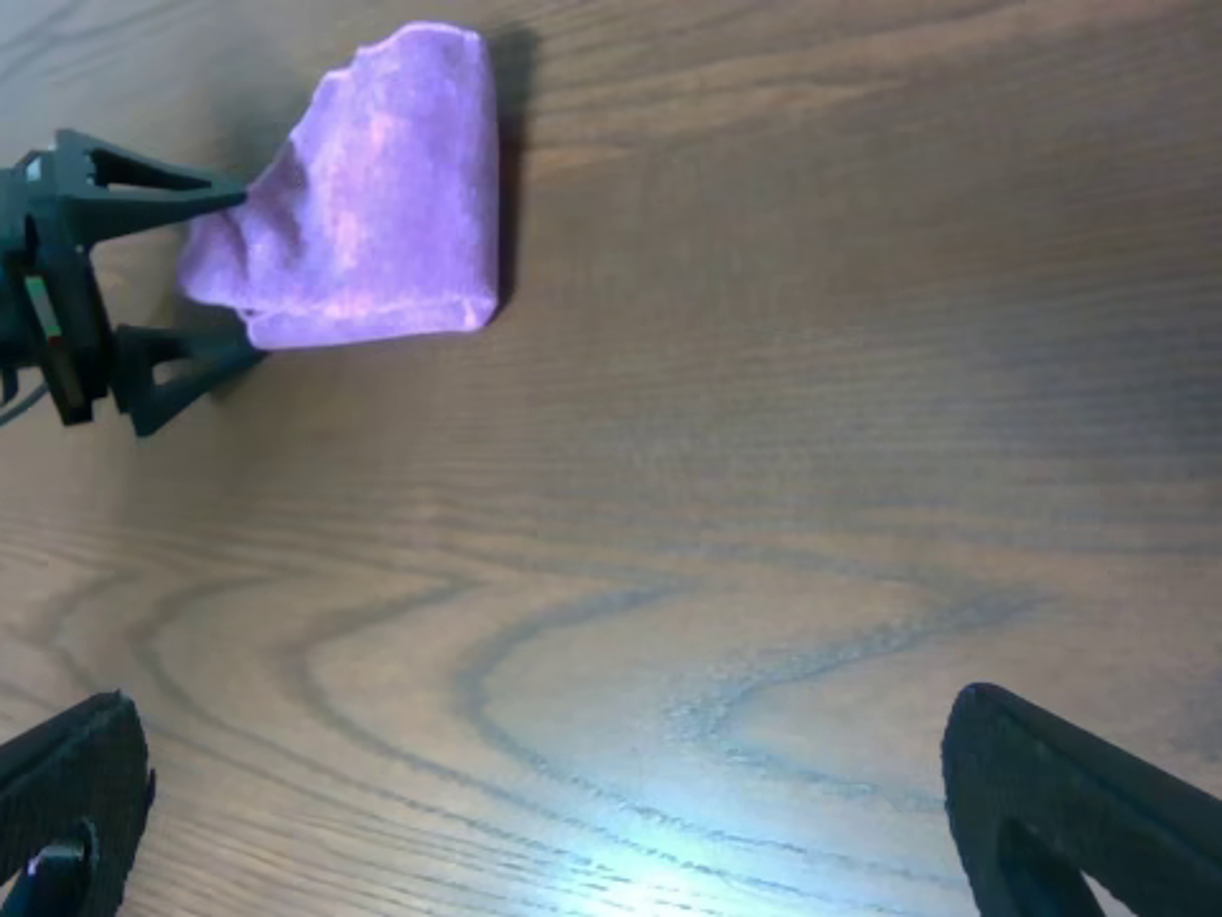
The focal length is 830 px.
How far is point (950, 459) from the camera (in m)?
0.253
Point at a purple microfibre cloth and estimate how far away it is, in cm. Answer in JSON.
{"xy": [347, 258], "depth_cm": 36.6}
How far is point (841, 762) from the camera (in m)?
0.249
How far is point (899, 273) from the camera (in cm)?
27.4
